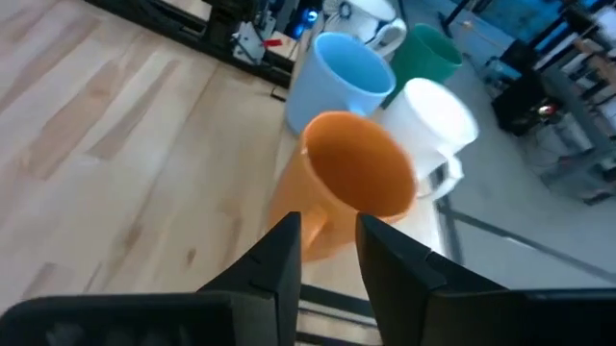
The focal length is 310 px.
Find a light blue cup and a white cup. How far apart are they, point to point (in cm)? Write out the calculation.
Light blue cup: pixel (334, 76), depth ≈ 26.2 cm
White cup: pixel (428, 123), depth ≈ 28.4 cm
Difference in the image plane ≈ 9.5 cm
Depth difference = 28.4 − 26.2 = 2.2 cm
Total distance = √(difference in the image plane² + depth difference²) = √(9.5² + 2.2²) = 9.8 cm
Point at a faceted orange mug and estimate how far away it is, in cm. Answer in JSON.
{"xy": [347, 174], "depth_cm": 25.4}
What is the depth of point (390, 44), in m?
0.381
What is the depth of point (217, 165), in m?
0.446
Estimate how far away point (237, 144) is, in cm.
48.4
